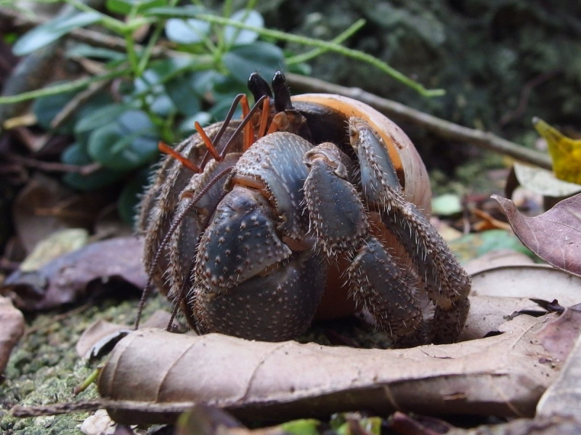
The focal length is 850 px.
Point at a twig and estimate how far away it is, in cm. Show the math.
Pixel: (425, 121)
Edge pixels: (285, 75), (551, 167)
Span in pixels = sqrt((551 - 285)**2 + (167 - 75)**2) = 281 px
Real span ~ 9.0 cm
Depth = focal length * real span / span in pixels = 850 * 9.0 / 281 = 27.2 cm
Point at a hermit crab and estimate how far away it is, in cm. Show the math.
Pixel: (301, 223)
Edge pixels: (147, 191), (467, 275)
Span in pixels = sqrt((467 - 147)**2 + (275 - 191)**2) = 331 px
Real span ~ 6.2 cm
Depth = focal length * real span / span in pixels = 850 * 6.2 / 331 = 15.9 cm
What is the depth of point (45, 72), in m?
0.317
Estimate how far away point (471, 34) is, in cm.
36.0
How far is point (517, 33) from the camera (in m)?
0.371
